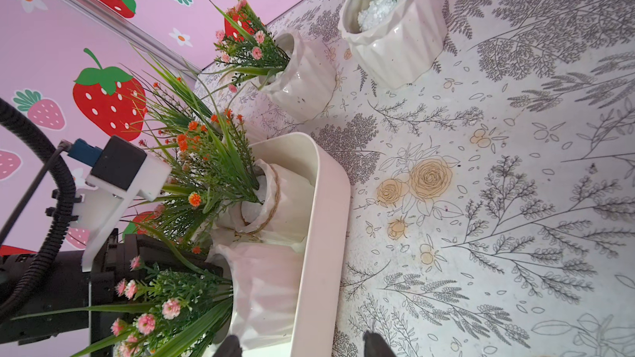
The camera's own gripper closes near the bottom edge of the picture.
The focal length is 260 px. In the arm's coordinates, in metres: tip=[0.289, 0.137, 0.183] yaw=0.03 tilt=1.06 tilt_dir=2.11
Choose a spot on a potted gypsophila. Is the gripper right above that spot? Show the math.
Potted gypsophila: pixel (391, 19)
Spot straight below the gripper: (440, 338)
Gap right in the picture ≈ 0.028 m, ignoring height (the point only appears left of the landing spot because of the viewpoint)
Gap up in the picture ≈ 0.246 m
Picture right, in the arm's axes = (cos(yaw), sin(yaw)) = (cos(0.03), sin(0.03)) = (1.000, 0.030)
Picture up, in the arm's axes = (-sin(yaw), cos(yaw)) = (-0.030, 1.000)
Move = gap right × picture right + gap up × picture up = 0.028 × (1.000, 0.030) + 0.246 × (-0.030, 1.000) = (0.021, 0.247) m
Target = tip + move = (0.289, 0.137) + (0.021, 0.247) = (0.310, 0.384) m
Distance to move = √(0.021² + 0.247²) = 0.248 m
Lined up (within 0.02 m)? 0.248 ≥ 0.02, so no
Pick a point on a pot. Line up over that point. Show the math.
Pot: pixel (301, 90)
Spot straight below the gripper: (440, 338)
Gap right in the picture ≈ -0.104 m
Gap up in the picture ≈ 0.276 m
Picture right, in the arm's axes = (cos(yaw), sin(yaw)) = (cos(0.03), sin(0.03)) = (1.000, 0.030)
Picture up, in the arm's axes = (-sin(yaw), cos(yaw)) = (-0.030, 1.000)
Move = gap right × picture right + gap up × picture up = -0.104 × (1.000, 0.030) + 0.276 × (-0.030, 1.000) = (-0.112, 0.273) m
Target = tip + move = (0.289, 0.137) + (-0.112, 0.273) = (0.177, 0.410) m
Distance to move = √((-0.112)² + 0.273²) = 0.295 m
Lined up already (within 0.02 m)? 0.295 ≥ 0.02, so no
